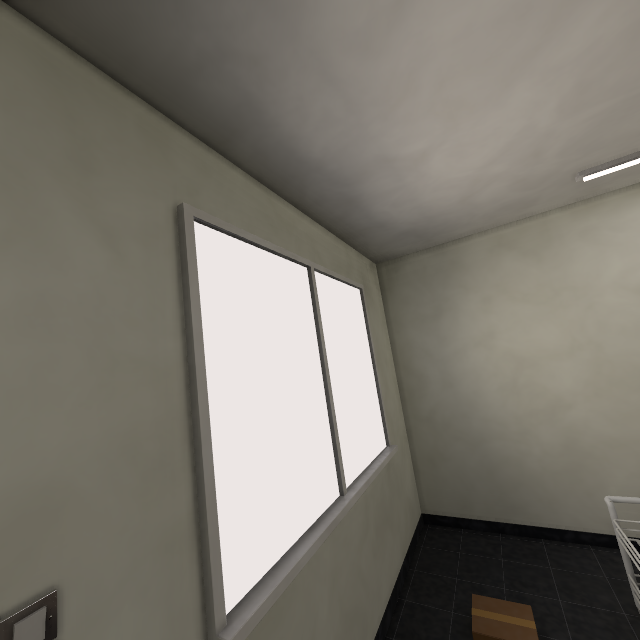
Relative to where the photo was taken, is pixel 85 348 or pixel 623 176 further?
pixel 623 176

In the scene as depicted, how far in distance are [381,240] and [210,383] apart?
2008 mm

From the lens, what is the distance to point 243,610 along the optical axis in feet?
2.912

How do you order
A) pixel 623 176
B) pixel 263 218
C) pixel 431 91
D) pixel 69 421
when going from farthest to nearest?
1. pixel 623 176
2. pixel 263 218
3. pixel 431 91
4. pixel 69 421

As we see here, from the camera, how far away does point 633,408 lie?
82.48 inches

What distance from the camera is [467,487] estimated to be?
2.580 m

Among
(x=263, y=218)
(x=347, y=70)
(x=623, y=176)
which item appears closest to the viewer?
(x=347, y=70)

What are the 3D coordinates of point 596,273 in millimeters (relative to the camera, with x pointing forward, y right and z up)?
(2243, 2150, 362)

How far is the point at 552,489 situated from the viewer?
2.289 metres

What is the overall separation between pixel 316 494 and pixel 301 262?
1.207 meters

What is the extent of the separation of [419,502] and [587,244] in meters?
2.665

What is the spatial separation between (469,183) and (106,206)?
6.362 ft

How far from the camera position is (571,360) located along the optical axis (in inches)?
89.89

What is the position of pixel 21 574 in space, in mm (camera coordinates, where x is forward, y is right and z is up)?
(556, -575, -490)

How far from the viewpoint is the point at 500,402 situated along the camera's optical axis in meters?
2.499

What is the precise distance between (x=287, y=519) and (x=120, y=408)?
82.4cm

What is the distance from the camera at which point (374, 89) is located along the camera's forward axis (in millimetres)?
1098

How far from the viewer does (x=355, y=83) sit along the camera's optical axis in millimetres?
1063

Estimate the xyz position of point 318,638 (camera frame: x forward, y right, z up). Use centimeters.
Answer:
(121.6, -0.6, -134.3)

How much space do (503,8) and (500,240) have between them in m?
1.999

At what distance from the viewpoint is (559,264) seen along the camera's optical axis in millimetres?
2360

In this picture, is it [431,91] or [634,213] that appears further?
[634,213]

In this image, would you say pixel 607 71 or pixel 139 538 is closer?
pixel 139 538
